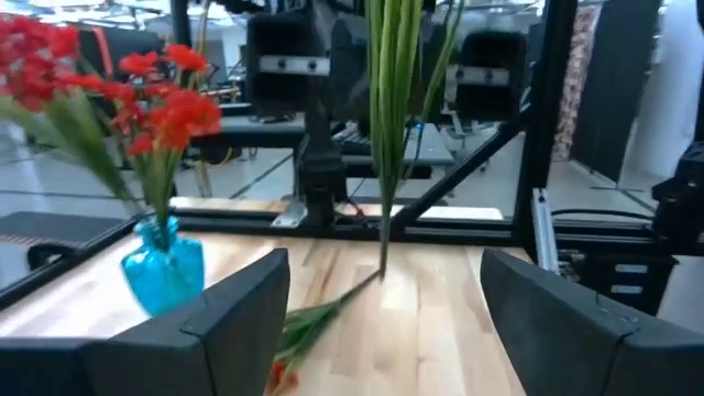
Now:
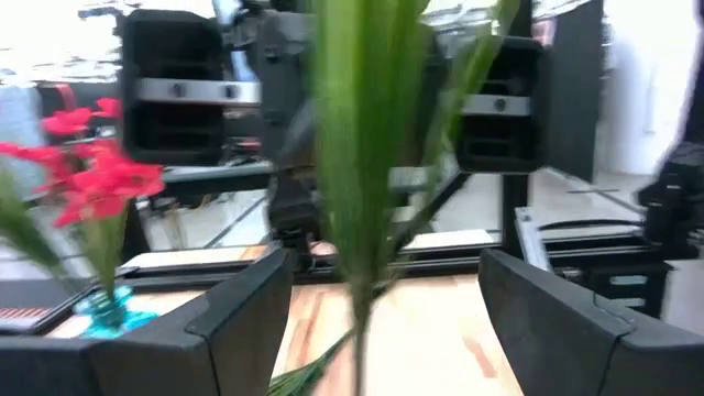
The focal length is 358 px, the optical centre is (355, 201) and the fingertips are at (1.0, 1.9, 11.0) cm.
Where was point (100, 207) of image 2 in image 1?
[167, 140]
